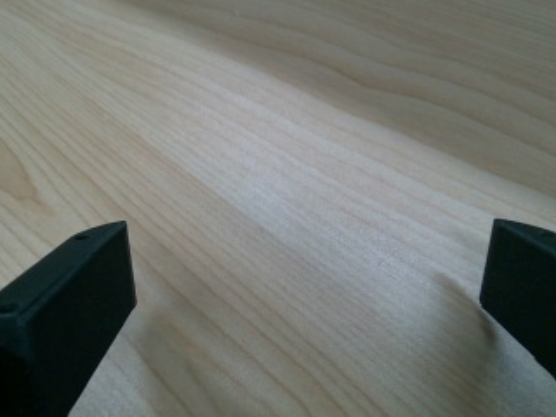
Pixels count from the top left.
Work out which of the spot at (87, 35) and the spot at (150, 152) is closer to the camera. The spot at (150, 152).
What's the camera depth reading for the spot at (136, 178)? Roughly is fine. 16cm.
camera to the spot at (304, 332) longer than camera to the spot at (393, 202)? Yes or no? No.
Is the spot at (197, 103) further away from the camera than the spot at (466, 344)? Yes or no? Yes.
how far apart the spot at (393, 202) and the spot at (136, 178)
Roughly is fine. 11cm.
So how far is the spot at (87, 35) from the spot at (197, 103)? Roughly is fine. 9cm.
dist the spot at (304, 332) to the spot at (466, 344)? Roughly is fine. 5cm.
